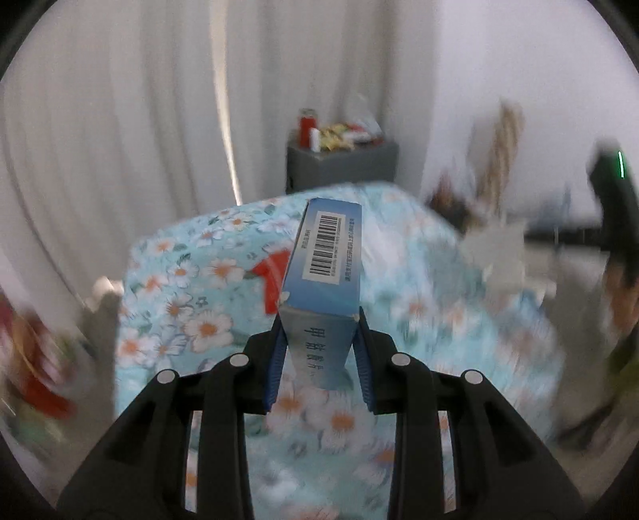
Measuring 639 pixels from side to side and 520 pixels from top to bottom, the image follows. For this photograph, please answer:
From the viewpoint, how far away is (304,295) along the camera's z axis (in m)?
0.09

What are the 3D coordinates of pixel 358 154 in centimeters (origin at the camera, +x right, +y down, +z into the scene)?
(16.9, -45.5, 105.2)

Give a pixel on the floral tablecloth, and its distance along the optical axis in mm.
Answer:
(180, 280), 330 mm

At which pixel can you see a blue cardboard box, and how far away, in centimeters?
(328, 256), 10.1 centimeters

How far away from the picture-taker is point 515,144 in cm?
101.2

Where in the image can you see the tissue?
(503, 256)

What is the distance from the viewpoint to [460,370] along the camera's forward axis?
0.22 m

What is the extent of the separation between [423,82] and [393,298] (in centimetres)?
128.7

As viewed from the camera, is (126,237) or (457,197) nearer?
(126,237)

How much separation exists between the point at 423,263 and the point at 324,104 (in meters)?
1.18

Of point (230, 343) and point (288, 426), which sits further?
point (230, 343)

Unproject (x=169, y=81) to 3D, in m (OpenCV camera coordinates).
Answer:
(-0.592, -0.677, 0.641)

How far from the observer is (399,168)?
1418mm

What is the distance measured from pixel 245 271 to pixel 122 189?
90.4 cm

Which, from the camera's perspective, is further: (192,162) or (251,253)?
(192,162)

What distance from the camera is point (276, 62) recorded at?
2.637 feet

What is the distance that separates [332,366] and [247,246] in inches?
12.07

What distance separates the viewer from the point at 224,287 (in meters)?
0.32

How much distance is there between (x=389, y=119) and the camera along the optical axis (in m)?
1.32

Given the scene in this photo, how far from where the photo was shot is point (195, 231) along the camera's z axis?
43.1 centimetres
